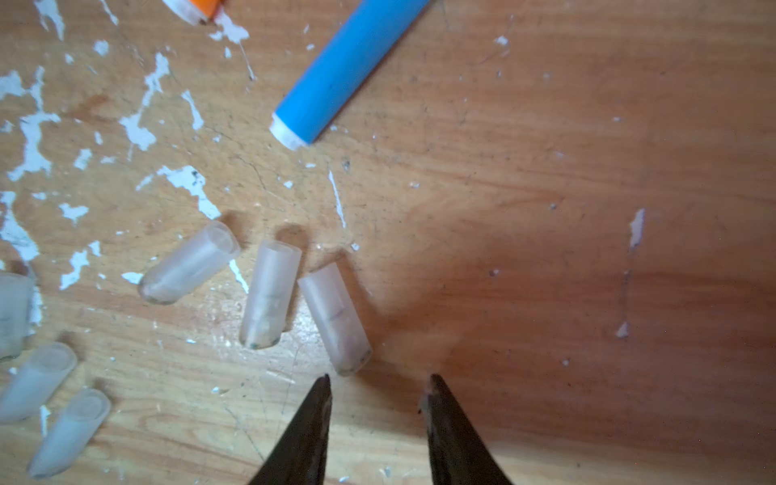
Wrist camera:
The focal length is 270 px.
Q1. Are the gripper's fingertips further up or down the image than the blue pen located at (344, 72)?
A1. down

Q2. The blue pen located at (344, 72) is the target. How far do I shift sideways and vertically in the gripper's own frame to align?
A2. 1.0 cm left / 9.2 cm up

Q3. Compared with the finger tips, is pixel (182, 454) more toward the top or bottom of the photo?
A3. bottom

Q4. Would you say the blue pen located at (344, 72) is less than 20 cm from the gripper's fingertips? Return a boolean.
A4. true

